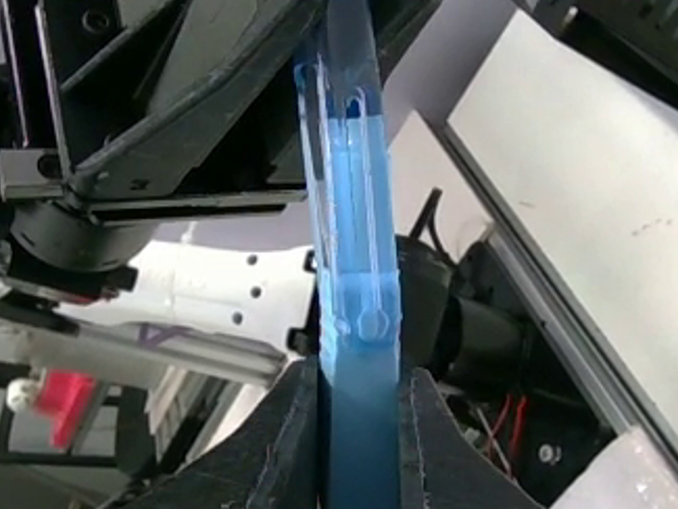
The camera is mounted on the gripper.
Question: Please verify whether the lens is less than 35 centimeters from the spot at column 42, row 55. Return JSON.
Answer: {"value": true}

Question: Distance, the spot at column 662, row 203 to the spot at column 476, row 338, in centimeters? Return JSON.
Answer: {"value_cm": 13.4}

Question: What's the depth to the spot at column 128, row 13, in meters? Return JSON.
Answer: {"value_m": 0.183}

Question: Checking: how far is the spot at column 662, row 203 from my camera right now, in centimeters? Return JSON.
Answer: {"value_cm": 46.3}

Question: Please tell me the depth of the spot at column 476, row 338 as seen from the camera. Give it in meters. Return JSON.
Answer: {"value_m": 0.484}

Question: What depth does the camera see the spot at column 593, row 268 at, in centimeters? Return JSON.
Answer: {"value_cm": 49.6}

